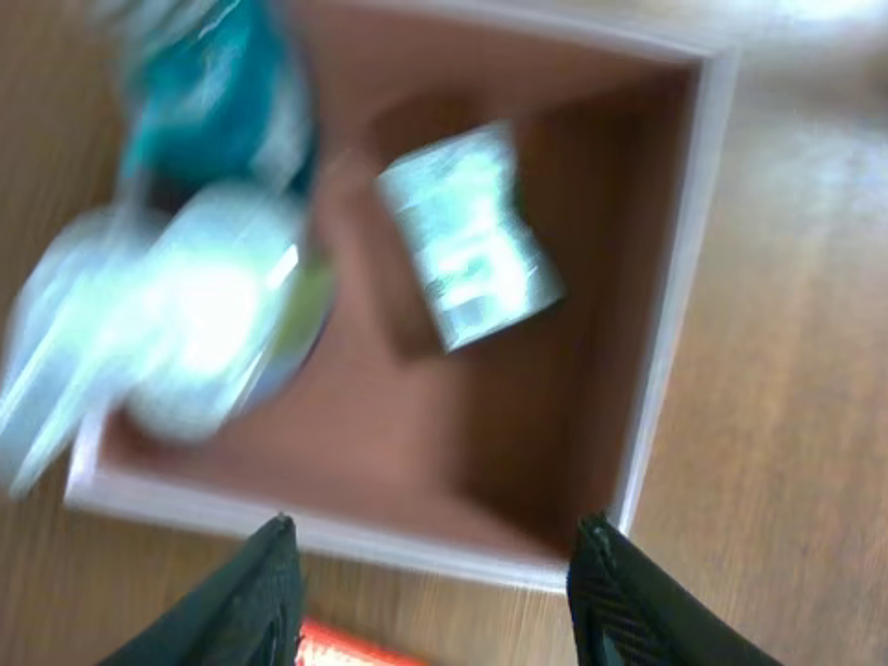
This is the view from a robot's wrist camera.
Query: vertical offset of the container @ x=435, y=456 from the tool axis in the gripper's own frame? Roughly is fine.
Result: 4 inches down
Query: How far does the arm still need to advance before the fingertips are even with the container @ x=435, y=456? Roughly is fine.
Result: 7 inches
